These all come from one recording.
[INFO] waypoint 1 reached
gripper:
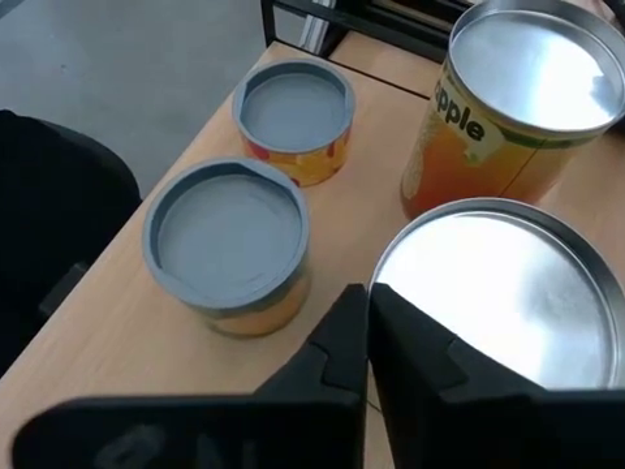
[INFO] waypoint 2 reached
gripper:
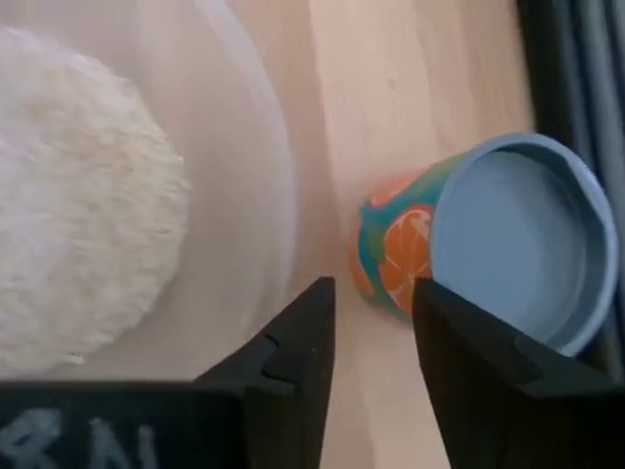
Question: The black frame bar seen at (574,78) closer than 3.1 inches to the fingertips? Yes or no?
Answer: No

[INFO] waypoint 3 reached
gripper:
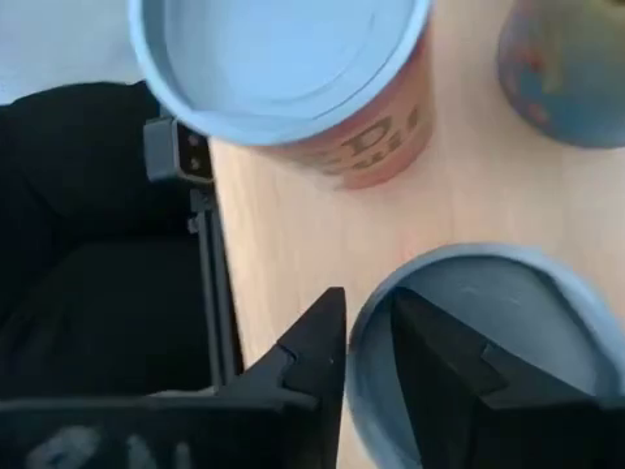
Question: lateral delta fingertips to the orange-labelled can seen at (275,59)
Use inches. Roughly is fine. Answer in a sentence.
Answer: The lateral move that lines the hand up with the orange-labelled can seen at (275,59) is 1 inch left.

